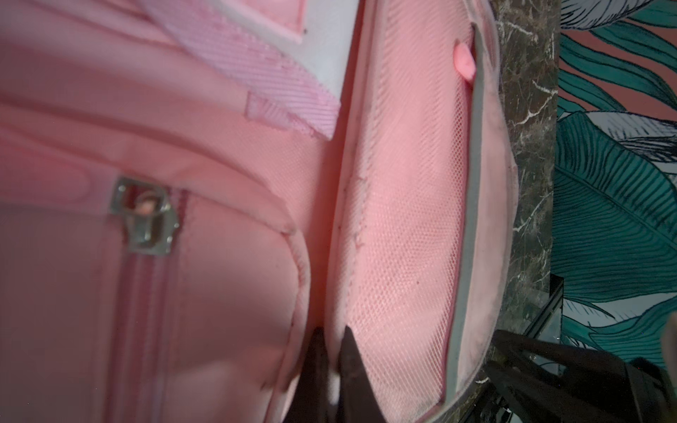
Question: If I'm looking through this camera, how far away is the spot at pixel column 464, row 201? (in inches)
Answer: Around 5 in

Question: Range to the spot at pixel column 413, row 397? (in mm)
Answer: Around 116 mm

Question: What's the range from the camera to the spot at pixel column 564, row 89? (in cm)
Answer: Around 49 cm

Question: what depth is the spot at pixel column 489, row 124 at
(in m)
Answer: Around 0.14 m

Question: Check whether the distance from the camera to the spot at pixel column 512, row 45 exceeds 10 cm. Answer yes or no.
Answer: Yes

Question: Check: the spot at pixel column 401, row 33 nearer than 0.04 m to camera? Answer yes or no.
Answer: No

